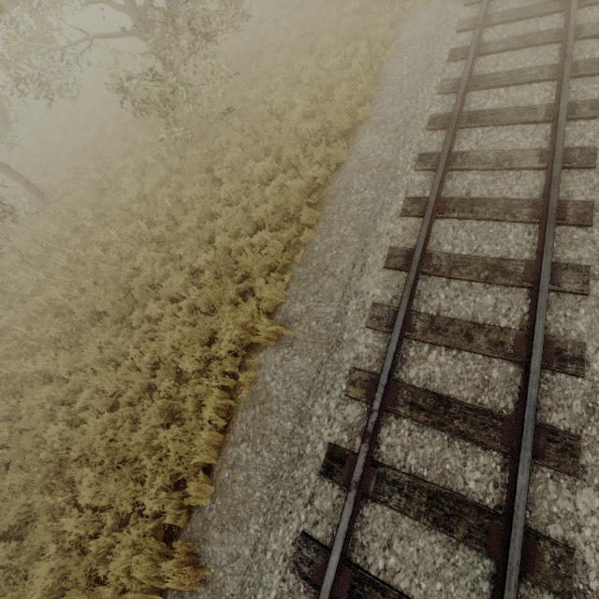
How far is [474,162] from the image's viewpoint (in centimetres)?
502

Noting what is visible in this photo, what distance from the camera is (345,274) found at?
17.0ft

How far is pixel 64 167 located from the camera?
12.4 m

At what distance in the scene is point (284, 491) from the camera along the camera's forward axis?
396 cm

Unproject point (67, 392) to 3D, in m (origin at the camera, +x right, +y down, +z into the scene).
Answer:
(-5.26, 2.11, 6.80)

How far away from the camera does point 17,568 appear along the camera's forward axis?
17.7 ft

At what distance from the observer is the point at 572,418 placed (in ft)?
10.6

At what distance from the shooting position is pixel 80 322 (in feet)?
23.9

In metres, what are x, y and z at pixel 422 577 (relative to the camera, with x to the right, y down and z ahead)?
(1.27, 2.88, 3.10)

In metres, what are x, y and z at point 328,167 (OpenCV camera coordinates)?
(0.68, -3.15, 7.13)

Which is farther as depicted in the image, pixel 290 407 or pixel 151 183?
pixel 151 183

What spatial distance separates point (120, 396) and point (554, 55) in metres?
10.8

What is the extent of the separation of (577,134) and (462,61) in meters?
3.06

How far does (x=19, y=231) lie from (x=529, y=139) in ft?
50.9

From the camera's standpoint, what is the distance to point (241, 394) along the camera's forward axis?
5.06 meters

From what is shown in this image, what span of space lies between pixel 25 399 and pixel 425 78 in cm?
1135

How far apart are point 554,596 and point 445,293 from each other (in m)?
3.22

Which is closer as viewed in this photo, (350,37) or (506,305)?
(506,305)

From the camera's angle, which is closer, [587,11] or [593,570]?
[593,570]

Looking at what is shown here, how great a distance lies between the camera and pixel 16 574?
511 centimetres

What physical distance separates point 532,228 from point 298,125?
5685 millimetres

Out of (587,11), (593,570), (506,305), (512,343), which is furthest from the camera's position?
(587,11)

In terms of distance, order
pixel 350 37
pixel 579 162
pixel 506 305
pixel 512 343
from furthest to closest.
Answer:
pixel 350 37 → pixel 579 162 → pixel 506 305 → pixel 512 343
